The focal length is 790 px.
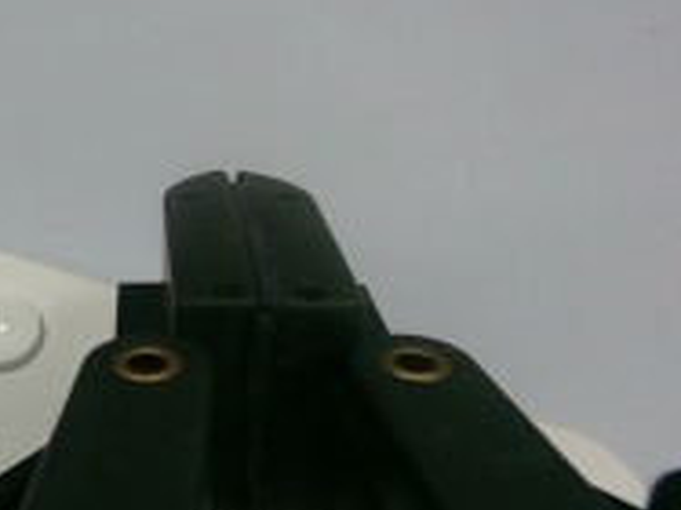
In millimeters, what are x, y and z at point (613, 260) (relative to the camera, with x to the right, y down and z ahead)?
(64, 2, 209)

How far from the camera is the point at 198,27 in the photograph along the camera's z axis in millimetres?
246

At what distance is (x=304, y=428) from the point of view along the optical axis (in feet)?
0.284

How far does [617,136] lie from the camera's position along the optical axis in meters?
0.235

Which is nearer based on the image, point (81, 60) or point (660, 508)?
point (660, 508)

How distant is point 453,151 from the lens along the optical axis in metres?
0.225

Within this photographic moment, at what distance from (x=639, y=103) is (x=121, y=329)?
0.195 meters

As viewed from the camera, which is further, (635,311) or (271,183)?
(635,311)

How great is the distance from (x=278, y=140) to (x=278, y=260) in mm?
133

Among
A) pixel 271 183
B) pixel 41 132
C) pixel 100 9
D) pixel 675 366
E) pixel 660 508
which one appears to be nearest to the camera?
pixel 660 508

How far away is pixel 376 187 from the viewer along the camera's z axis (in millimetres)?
214

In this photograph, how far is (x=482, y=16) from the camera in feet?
0.858

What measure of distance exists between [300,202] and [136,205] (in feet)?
0.343

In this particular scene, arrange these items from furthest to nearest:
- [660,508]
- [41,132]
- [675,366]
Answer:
[41,132] > [675,366] > [660,508]

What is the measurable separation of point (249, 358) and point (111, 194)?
131mm

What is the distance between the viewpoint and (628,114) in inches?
9.49

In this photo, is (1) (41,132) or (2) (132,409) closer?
(2) (132,409)

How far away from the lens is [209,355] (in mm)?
84

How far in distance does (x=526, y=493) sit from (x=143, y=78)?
0.194 metres

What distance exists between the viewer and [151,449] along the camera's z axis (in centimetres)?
6.3

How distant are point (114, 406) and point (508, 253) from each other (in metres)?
0.151

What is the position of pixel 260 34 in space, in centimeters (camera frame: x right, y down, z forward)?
(-2.5, -6.8, 24.7)

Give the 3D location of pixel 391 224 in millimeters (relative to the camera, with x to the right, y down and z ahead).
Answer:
(12, -8, 208)
